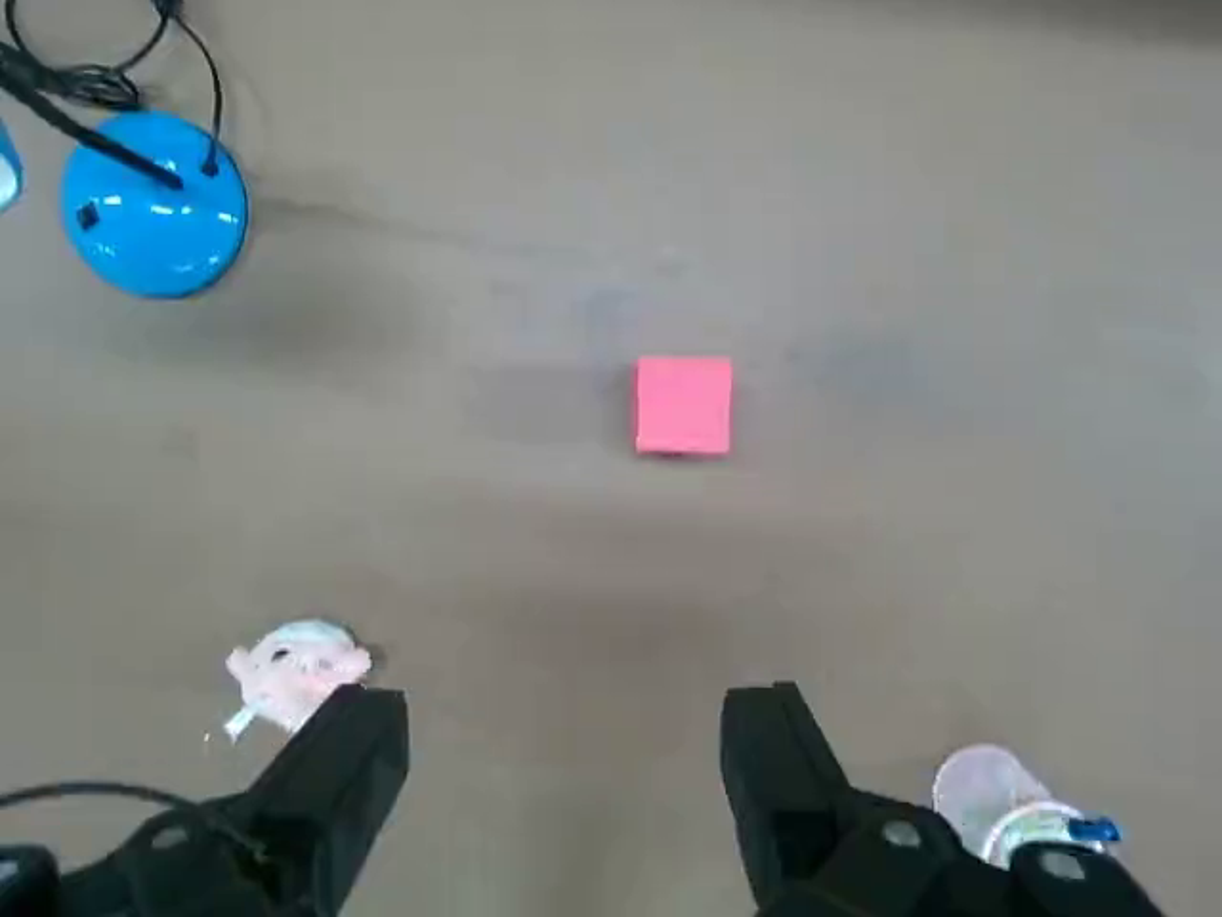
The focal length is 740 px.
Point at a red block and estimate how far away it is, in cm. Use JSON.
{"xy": [686, 405], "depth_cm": 47.8}
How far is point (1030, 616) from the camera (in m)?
0.622
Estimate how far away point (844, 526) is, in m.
0.612
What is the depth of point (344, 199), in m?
0.580
